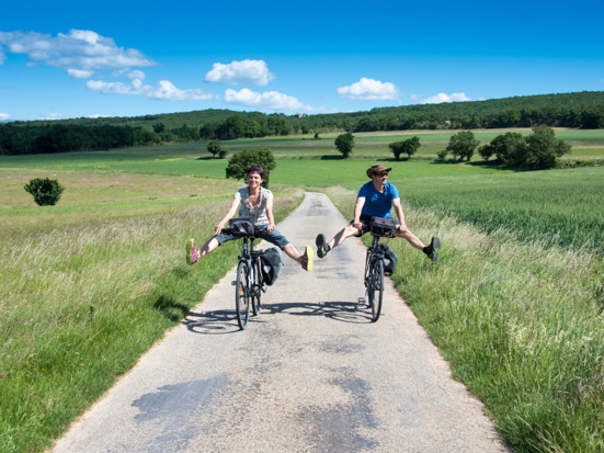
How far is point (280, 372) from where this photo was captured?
4984mm

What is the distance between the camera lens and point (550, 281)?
26.8ft

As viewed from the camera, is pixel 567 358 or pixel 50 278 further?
pixel 50 278

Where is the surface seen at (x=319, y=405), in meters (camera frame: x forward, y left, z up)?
(4.22, -0.15, -1.53)

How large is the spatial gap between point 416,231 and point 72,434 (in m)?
11.4

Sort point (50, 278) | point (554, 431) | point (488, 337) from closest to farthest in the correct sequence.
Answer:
point (554, 431)
point (488, 337)
point (50, 278)

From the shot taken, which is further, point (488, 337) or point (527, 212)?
point (527, 212)

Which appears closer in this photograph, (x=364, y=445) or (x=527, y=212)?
(x=364, y=445)

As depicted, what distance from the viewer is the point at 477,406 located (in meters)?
4.18

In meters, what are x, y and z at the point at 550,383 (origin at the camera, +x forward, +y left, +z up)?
(4.06, -2.07, -1.30)

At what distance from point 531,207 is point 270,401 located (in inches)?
659

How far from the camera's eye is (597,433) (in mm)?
3147

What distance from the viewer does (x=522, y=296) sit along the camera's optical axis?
655 centimetres

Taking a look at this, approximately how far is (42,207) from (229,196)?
17773mm

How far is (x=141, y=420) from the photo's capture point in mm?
4044

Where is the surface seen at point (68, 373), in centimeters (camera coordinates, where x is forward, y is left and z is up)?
(469, 219, -138)

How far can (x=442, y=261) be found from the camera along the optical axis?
9.31m

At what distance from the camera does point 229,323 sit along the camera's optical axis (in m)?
6.86

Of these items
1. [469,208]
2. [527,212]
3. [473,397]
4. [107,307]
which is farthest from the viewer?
[469,208]

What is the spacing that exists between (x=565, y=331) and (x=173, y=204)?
3980 centimetres

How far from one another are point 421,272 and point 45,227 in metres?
20.7

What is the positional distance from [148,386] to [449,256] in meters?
6.76

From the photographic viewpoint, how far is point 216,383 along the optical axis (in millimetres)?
4731
